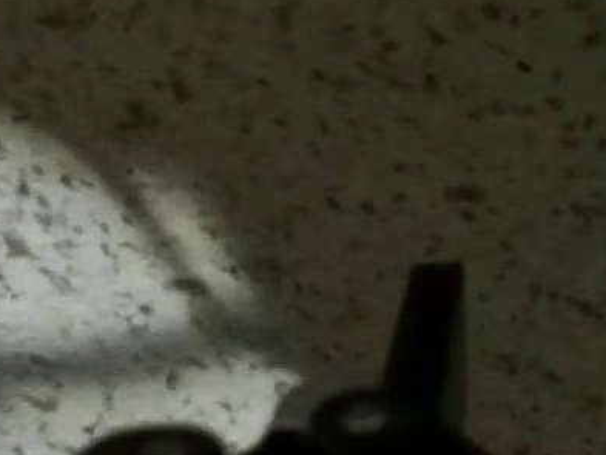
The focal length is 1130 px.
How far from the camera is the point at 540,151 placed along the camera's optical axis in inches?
8.36

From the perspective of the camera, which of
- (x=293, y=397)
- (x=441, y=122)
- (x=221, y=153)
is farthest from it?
(x=293, y=397)

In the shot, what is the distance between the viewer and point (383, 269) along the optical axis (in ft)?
0.792

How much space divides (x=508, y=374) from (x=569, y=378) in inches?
0.55

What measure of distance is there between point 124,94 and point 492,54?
0.075 meters

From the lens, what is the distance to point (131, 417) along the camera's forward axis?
11.53 inches

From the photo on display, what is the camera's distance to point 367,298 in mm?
248

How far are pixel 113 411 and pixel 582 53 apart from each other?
0.154m

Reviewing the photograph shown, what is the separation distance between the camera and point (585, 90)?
20.2cm

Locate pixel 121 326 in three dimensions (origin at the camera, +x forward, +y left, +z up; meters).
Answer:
(0.274, 0.040, -0.022)

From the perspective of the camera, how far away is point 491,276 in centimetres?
23.5

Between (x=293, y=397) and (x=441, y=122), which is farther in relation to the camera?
(x=293, y=397)

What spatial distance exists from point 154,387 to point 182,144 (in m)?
0.073

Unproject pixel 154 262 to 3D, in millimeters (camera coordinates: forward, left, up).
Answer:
(260, 31, -7)

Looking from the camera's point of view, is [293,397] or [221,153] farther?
[293,397]

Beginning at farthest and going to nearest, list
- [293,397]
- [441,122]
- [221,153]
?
[293,397] → [221,153] → [441,122]

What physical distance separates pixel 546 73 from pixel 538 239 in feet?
0.127

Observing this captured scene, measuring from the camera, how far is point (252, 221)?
0.802 feet

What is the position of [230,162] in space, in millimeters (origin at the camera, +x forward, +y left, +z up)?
(236, 14, 13)

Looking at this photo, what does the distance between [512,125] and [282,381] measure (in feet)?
0.302

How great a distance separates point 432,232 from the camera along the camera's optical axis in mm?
232

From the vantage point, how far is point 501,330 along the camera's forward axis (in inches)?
9.55
